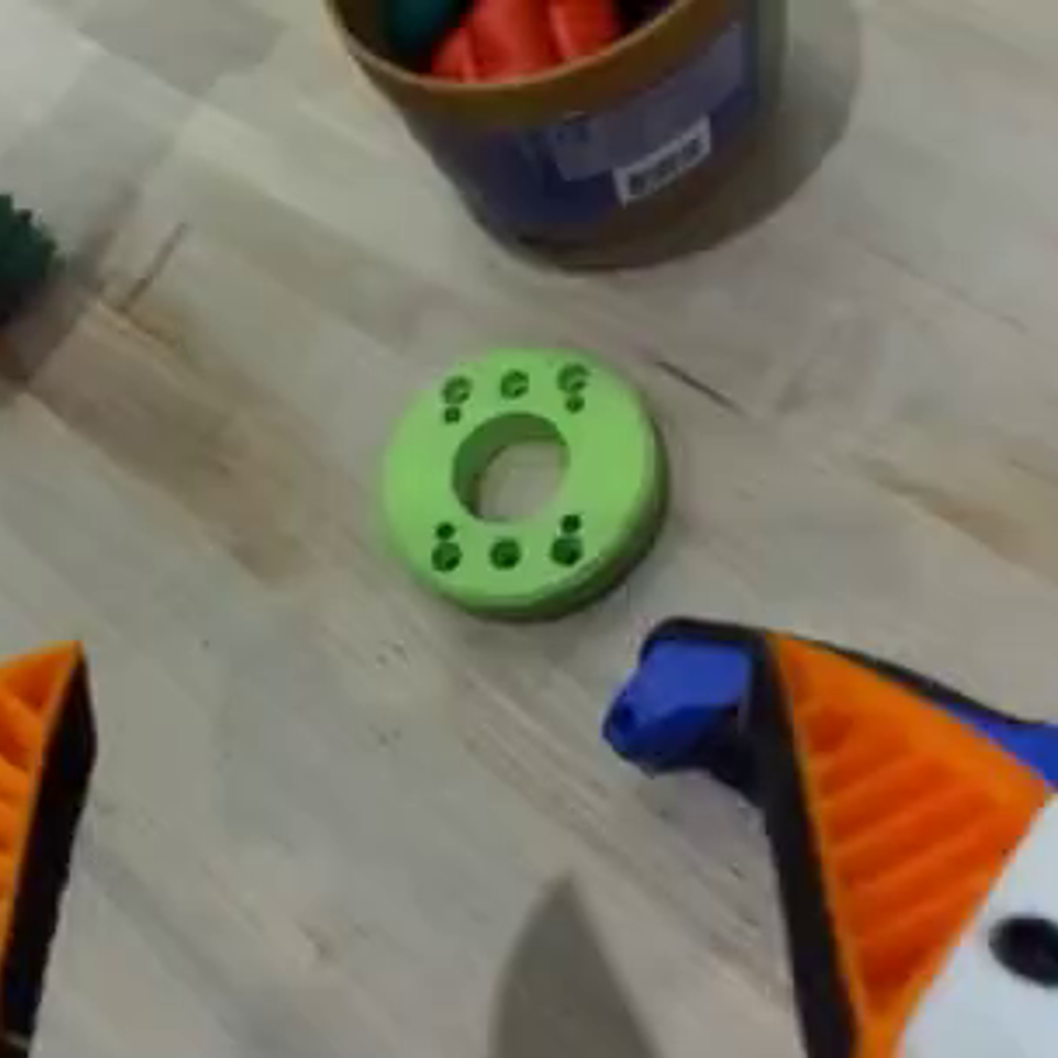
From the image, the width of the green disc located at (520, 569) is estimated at nine centimetres.
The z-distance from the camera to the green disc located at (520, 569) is thirty-eight centimetres.
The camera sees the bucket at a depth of thirty-seven centimetres.
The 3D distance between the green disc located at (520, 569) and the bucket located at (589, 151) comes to twelve centimetres.
